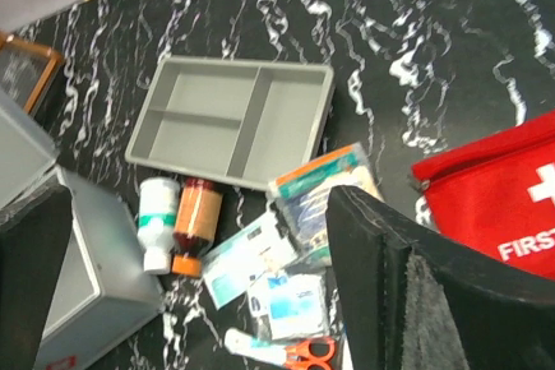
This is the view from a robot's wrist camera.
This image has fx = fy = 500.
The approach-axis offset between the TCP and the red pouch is one hundred thirty-two millimetres.
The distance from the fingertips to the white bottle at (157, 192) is four hundred twenty-four millimetres.
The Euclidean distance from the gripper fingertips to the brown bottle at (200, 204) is three hundred eighty millimetres.
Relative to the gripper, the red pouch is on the right.
